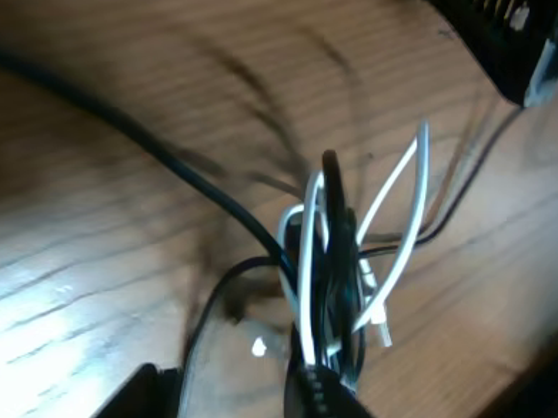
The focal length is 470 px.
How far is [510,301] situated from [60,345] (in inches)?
10.89

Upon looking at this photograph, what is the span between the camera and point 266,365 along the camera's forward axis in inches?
7.55

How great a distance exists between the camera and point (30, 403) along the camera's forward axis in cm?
13.5

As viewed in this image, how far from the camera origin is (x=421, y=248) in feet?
0.791

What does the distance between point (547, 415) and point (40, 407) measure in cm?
32.4

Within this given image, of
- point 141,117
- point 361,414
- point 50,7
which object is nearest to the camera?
point 361,414

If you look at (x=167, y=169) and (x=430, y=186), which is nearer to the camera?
(x=167, y=169)

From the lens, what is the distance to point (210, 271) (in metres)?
0.166

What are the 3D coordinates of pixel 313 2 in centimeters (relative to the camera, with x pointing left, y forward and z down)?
(-1.2, 17.2, -7.5)

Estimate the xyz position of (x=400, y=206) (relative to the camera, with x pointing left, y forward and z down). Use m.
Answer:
(-0.056, 0.224, -0.001)

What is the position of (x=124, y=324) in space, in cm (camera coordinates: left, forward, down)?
(5.1, 14.9, 3.9)

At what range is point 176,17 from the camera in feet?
0.464

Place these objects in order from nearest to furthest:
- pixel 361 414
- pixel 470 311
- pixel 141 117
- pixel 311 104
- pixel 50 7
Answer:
1. pixel 361 414
2. pixel 50 7
3. pixel 141 117
4. pixel 311 104
5. pixel 470 311

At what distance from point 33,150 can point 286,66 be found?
91 mm

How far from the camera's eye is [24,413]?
5.27 inches

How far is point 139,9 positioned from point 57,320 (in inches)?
3.80

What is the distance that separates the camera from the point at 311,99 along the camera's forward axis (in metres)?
0.180

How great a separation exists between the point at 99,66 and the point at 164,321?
0.283 ft

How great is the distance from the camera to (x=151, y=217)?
5.85 inches

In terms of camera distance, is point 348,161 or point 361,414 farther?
point 348,161

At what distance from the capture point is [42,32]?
12.0 cm

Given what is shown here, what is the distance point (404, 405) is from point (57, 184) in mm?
221

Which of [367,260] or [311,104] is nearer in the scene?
[311,104]
